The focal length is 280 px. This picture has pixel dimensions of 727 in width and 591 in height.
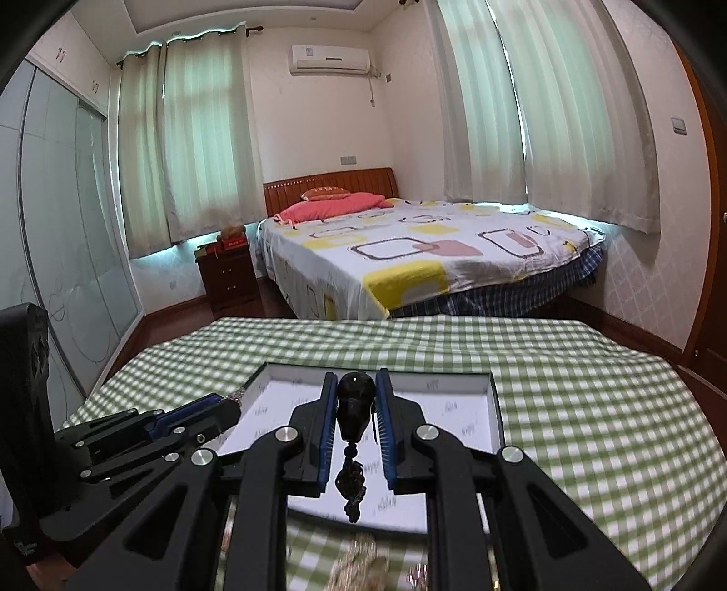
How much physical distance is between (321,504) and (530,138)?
1888 mm

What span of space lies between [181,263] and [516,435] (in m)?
2.66

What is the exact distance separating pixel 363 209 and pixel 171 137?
1.83m

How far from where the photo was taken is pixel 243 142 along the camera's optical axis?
6.402 ft

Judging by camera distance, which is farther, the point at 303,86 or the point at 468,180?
the point at 303,86

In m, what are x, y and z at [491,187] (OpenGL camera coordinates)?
(0.929, 0.847, -1.581)

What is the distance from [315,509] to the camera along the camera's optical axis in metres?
0.22

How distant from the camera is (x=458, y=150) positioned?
1.73 m

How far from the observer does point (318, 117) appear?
224.3 cm

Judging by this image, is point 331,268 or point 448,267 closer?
point 448,267

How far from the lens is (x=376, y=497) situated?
227 millimetres

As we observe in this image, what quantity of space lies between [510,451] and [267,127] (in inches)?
110.97

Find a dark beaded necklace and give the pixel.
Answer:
[355,409]

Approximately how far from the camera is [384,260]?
0.71 meters

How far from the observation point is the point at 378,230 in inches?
44.82

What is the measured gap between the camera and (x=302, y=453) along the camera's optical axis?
2.77 inches

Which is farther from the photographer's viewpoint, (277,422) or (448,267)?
(448,267)

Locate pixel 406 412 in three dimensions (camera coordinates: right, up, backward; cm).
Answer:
(1.7, -3.3, -8.8)
